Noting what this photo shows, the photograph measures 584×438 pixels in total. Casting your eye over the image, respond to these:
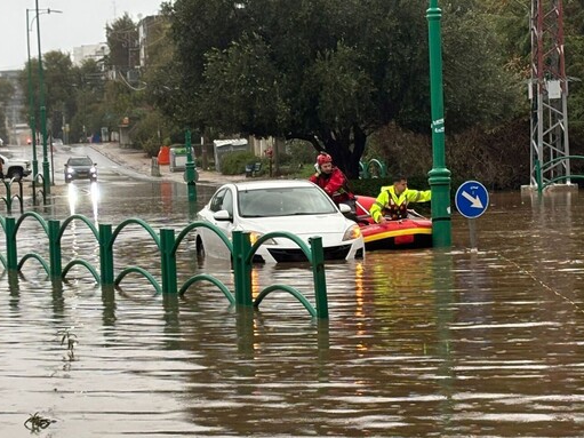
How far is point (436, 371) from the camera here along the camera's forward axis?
9349mm

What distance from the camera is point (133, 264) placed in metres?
19.8

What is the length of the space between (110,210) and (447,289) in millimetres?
25555

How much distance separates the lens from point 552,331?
36.6ft

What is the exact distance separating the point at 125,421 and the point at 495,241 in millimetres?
14175

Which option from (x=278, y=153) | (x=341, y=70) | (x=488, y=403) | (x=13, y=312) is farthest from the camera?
(x=278, y=153)

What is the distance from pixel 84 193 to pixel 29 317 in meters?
41.9

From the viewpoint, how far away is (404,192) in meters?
21.2

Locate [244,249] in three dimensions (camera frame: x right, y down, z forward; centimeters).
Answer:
(-43, 27, 1278)

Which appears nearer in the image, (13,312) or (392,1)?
(13,312)

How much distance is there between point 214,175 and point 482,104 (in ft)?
123

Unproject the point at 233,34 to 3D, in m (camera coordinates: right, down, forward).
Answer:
(-1.64, -5.17, 40.36)

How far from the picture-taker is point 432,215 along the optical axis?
20.4m

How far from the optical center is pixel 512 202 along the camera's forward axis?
36044mm

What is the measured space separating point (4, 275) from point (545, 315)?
857 cm

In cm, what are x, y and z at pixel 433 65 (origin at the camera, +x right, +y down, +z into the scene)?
(198, -214, 2011)

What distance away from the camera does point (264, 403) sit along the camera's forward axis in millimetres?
8397

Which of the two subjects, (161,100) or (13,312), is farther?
(161,100)

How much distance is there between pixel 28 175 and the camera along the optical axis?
262ft

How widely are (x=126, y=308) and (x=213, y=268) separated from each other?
484cm

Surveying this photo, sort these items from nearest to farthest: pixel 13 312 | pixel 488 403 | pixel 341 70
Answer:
1. pixel 488 403
2. pixel 13 312
3. pixel 341 70

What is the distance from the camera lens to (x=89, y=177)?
7281 centimetres

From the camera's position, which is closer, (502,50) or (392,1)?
(392,1)
